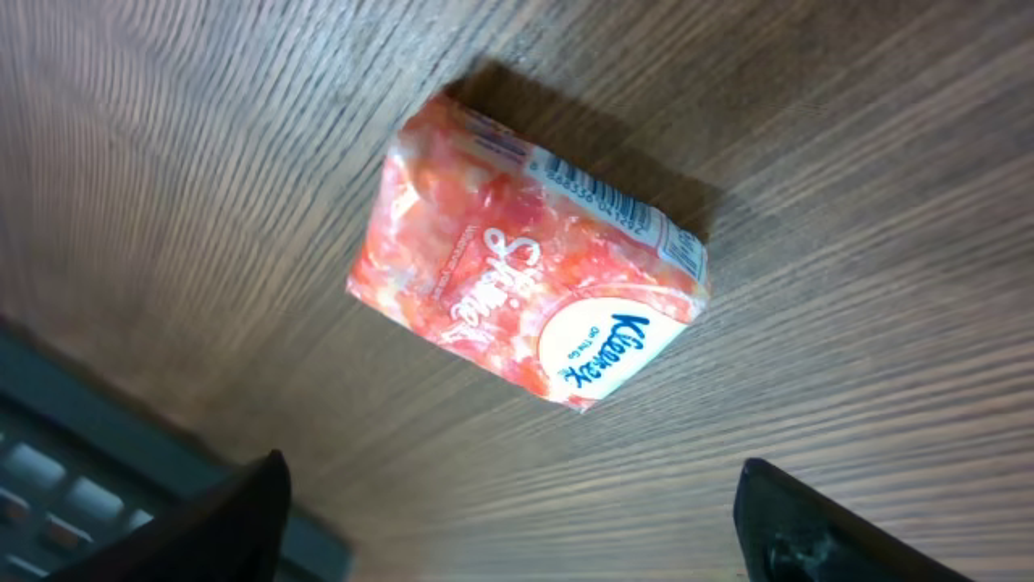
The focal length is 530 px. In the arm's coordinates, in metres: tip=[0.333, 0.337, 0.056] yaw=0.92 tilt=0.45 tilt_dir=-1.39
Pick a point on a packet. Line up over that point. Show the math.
Packet: at (537, 272)
Where the gripper would land: (567, 324)
Error right in the image ~ -0.007 m
Error up in the image ~ 0.013 m
Image right, in the arm's axes = (cos(yaw), sin(yaw)) = (cos(0.92), sin(0.92)) = (0.606, 0.796)
Image up, in the arm's axes = (-sin(yaw), cos(yaw)) = (-0.796, 0.606)
Move = error right * image right + error up * image up = -0.007 * (0.606, 0.796) + 0.013 * (-0.796, 0.606) = (-0.015, 0.002) m
Goal = tip + move = (0.333, 0.337) + (-0.015, 0.002) = (0.318, 0.339) m
Length of the move = sqrt((-0.015)**2 + 0.002**2) = 0.015 m
Lined up to begin with (within 0.02 m)? 0.015 < 0.02, so yes
